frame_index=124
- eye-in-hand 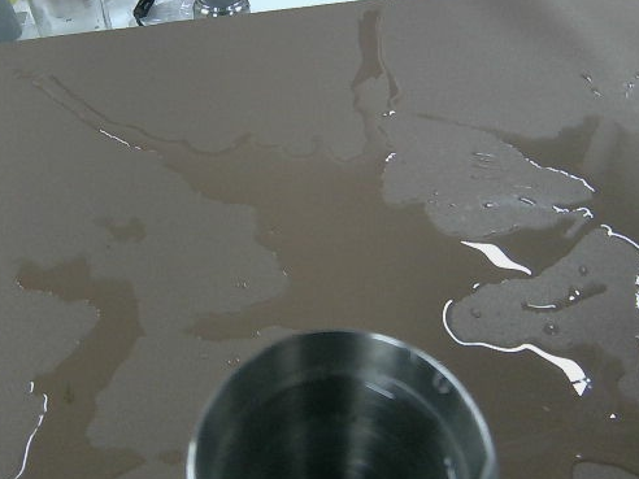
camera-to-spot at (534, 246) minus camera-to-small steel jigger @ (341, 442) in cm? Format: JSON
{"estimate_cm": 16.5}
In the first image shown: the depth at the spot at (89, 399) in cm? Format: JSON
{"estimate_cm": 22.9}
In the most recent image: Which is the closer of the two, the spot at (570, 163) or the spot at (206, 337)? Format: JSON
{"estimate": "spot at (206, 337)"}
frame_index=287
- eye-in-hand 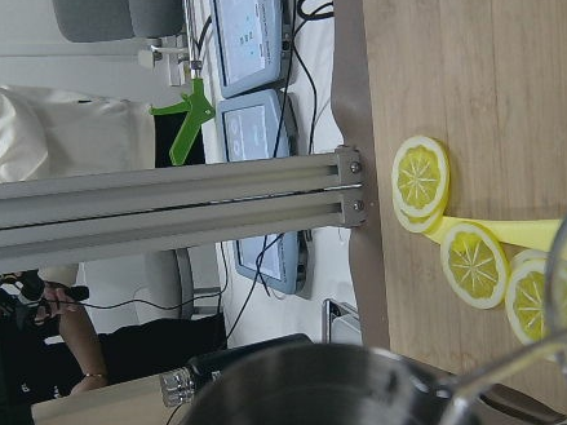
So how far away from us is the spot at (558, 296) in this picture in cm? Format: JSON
{"estimate_cm": 12.7}
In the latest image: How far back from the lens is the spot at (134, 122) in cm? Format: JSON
{"estimate_cm": 133.7}
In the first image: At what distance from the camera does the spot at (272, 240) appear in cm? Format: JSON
{"estimate_cm": 28.8}
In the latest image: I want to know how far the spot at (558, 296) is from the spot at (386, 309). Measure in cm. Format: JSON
{"estimate_cm": 40.2}
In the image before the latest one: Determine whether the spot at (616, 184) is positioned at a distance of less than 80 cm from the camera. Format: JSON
{"estimate": true}
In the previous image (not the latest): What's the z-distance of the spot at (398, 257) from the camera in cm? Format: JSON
{"estimate_cm": 28.1}
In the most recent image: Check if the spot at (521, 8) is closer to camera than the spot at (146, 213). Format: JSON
{"estimate": true}
